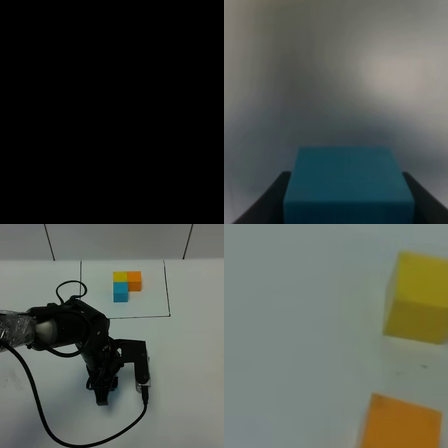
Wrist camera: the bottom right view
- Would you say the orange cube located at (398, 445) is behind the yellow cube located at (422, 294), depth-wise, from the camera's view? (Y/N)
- N
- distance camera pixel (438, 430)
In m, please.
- ~0.362 m
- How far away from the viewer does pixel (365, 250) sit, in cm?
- ~49.0 cm
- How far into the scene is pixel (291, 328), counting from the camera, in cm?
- ~43.7 cm
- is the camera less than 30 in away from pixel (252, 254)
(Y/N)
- Y
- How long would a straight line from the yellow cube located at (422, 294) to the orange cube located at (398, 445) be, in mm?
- ~105 mm
